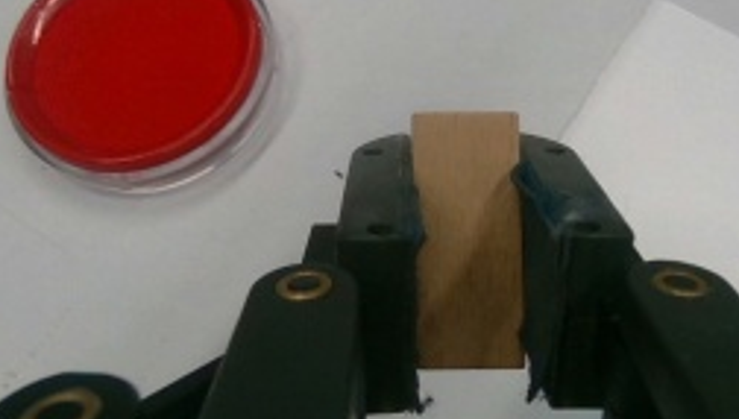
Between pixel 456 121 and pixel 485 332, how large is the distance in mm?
34

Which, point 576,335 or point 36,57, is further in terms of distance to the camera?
point 36,57

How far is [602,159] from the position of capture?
0.179 meters

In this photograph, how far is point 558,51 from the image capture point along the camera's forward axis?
19.3cm

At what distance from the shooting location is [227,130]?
0.186 meters

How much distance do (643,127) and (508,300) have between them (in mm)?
107

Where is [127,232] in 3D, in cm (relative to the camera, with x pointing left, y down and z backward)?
(6.9, 0.7, -19.0)

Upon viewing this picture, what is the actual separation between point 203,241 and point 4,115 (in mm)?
81

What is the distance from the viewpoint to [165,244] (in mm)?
188

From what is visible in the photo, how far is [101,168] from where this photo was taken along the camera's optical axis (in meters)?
0.183

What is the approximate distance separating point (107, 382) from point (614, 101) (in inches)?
6.37

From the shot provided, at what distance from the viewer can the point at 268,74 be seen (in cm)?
19.6

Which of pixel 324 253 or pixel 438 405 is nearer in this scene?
pixel 324 253

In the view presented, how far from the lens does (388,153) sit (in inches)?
4.22

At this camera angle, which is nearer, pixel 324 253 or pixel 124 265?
pixel 324 253

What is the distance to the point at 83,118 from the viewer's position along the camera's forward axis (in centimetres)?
19.0

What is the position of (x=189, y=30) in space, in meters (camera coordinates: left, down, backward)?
(0.053, -0.053, -0.197)

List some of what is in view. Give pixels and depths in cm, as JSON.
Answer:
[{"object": "small wooden stamp block", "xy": [470, 232], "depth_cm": 9.9}]
